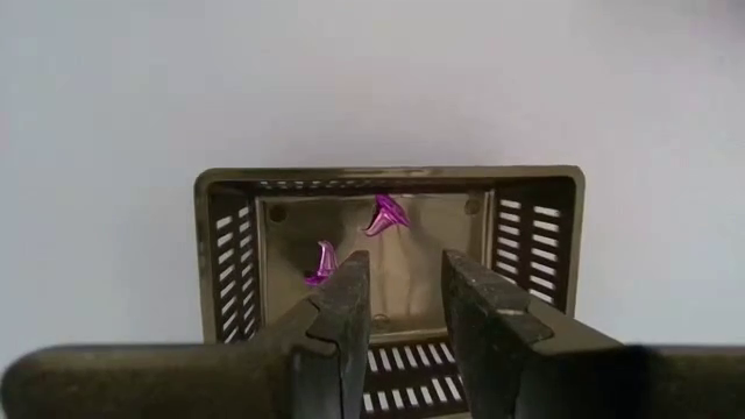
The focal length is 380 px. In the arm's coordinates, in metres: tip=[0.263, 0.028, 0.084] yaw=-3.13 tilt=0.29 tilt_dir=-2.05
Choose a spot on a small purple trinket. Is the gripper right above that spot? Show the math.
Small purple trinket: at (389, 213)
Going straight down, the gripper lands at: (370, 227)
Gap right in the picture ≈ 0.009 m
Gap up in the picture ≈ 0.008 m
Picture right, in the arm's axes = (cos(yaw), sin(yaw)) = (cos(-3.13), sin(-3.13)) = (-1.000, -0.012)
Picture up, in the arm's axes = (-sin(yaw), cos(yaw)) = (0.012, -1.000)
Move = gap right · picture right + gap up · picture up = 0.009 · (-1.000, -0.012) + 0.008 · (0.012, -1.000) = (-0.009, -0.008) m
Goal = tip + move = (0.263, 0.028) + (-0.009, -0.008) = (0.254, 0.020) m
Length of the move = √((-0.009)² + (-0.008)²) = 0.012 m
Lined up (within 0.02 m)? 0.012 < 0.02, so yes
